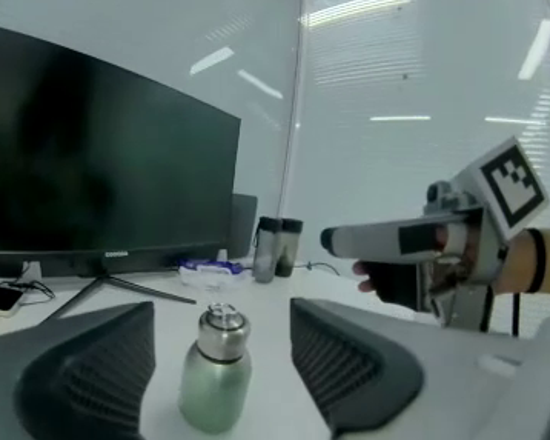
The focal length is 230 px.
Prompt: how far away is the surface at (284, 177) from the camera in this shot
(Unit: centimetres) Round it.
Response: About 106 cm.

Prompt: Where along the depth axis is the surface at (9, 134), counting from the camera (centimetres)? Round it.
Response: About 18 cm.

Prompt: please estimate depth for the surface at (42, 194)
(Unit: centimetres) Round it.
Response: About 24 cm.

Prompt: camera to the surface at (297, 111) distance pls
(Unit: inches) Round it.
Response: About 41 in.

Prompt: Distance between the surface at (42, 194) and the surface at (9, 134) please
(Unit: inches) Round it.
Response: About 4 in.

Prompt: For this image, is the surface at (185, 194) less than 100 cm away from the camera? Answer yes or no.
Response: Yes.

